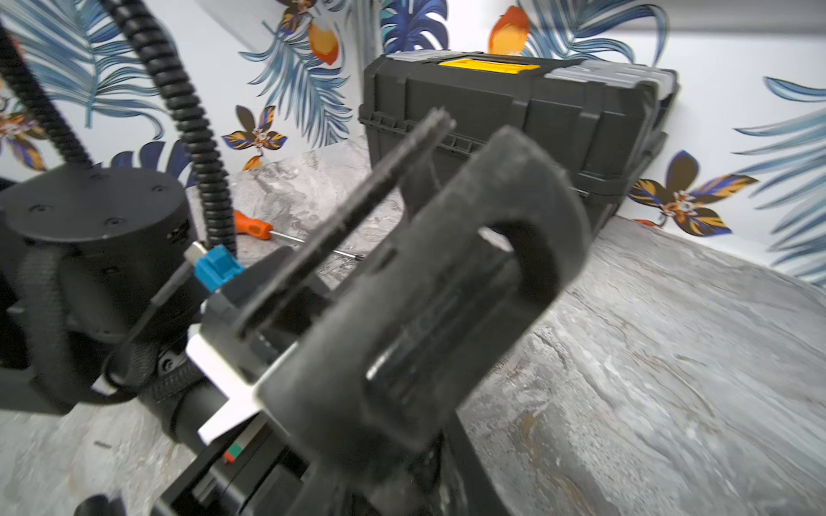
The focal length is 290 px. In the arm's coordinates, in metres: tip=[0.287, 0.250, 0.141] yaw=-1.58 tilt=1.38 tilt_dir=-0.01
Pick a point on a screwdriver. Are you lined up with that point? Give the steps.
Screwdriver: pixel (253, 229)
Where the gripper would land if it went straight down: below the image
Error right in the image ≈ -0.213 m
Error up in the image ≈ 0.298 m
Image right, in the arm's axes = (cos(yaw), sin(yaw)) = (cos(-1.58), sin(-1.58)) = (-0.009, -1.000)
Image up, in the arm's axes = (-sin(yaw), cos(yaw)) = (1.000, -0.009)
Move = error right · image right + error up · image up = -0.213 · (-0.009, -1.000) + 0.298 · (1.000, -0.009) = (0.300, 0.210) m
New position = tip + move = (0.287, 0.250) + (0.300, 0.210) = (0.587, 0.460) m
Length of the move = √(0.300² + 0.210²) = 0.366 m
Lined up (within 0.02 m)? 0.366 ≥ 0.02, so no
